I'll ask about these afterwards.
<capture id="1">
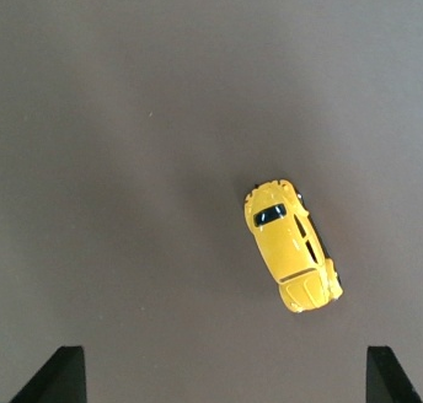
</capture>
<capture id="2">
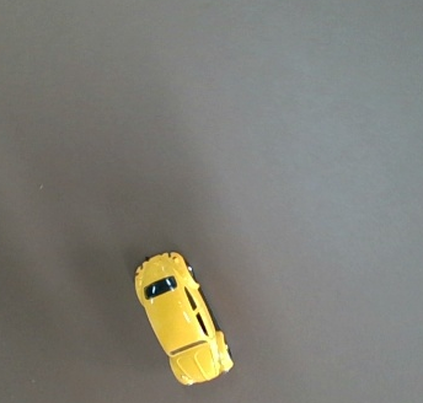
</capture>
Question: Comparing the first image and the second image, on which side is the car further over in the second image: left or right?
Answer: left

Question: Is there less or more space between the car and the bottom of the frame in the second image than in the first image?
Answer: less

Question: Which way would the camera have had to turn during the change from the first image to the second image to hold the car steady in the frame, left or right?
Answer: left

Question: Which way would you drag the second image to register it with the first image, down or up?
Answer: up

